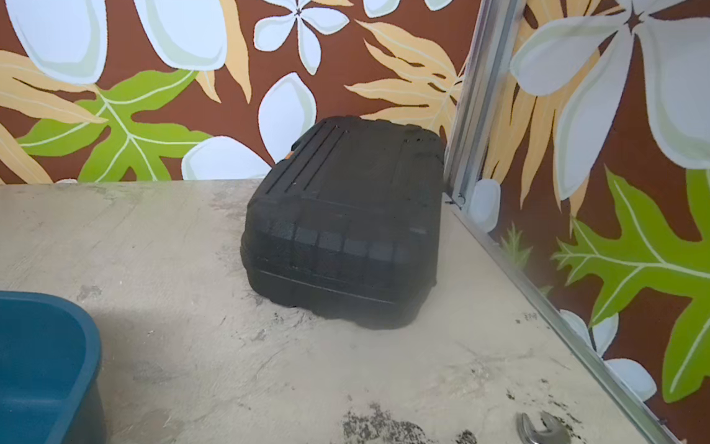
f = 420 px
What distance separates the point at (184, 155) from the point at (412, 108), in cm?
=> 26.7
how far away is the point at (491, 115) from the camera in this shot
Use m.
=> 0.517
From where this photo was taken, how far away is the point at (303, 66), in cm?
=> 46.1
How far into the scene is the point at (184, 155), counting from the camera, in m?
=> 0.465
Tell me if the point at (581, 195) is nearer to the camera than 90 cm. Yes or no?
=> yes
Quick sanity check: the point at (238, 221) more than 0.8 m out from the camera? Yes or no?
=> no
